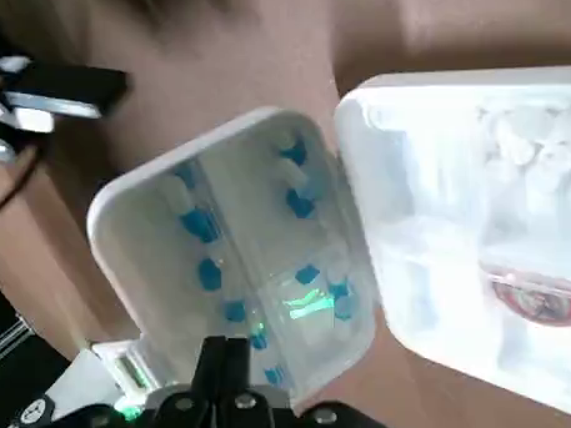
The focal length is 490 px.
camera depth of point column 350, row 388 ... 28.8 centimeters
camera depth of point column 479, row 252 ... 14.9 centimeters
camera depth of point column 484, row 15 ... 12.0 centimeters
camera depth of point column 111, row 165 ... 31.0 centimeters
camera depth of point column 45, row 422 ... 67.1 centimeters
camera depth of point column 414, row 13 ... 13.0 centimeters
